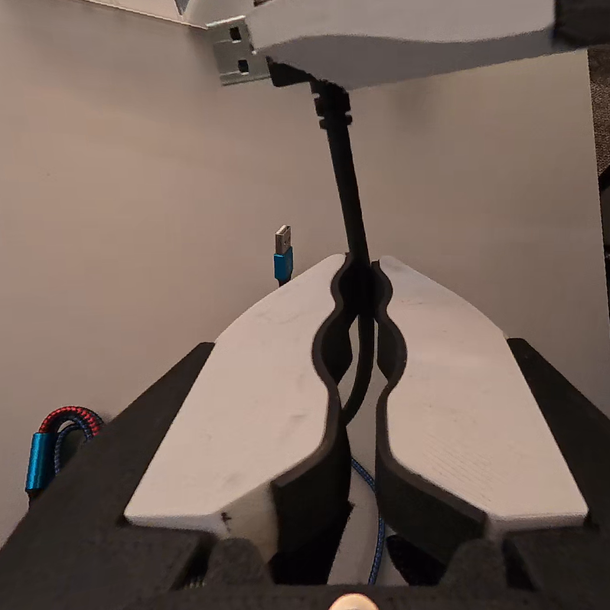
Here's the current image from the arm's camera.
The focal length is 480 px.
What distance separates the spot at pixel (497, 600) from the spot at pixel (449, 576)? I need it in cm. 0.8cm
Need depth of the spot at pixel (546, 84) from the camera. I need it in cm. 32.1cm
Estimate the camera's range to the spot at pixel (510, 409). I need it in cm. 7.6cm
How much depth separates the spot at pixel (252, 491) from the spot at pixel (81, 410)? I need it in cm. 18.0cm
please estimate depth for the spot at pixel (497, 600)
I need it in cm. 5.0cm
